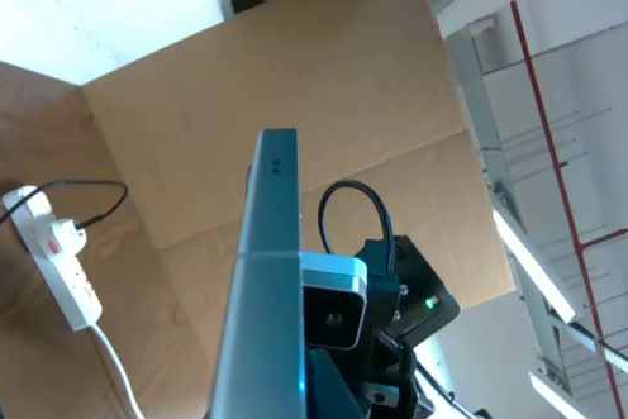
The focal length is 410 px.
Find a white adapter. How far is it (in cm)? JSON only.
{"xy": [53, 238], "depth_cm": 51.9}
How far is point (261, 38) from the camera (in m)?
0.87
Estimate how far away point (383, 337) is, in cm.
27.0
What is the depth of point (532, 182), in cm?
314.4
